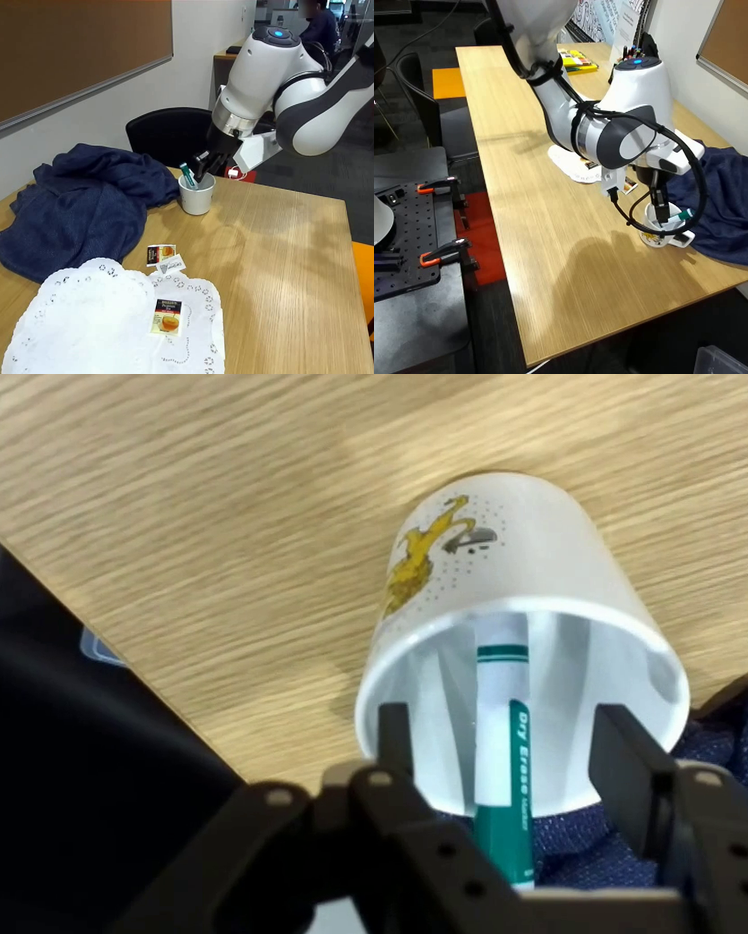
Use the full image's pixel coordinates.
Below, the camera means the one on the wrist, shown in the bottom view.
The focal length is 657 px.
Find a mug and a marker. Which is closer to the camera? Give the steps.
Mug: at (535, 555), depth ~ 17.9 cm
Marker: at (494, 763), depth ~ 21.3 cm
Compare the depths: 17.9 < 21.3
Answer: mug
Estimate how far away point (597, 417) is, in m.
0.22
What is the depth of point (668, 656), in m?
0.17
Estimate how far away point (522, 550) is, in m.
0.18
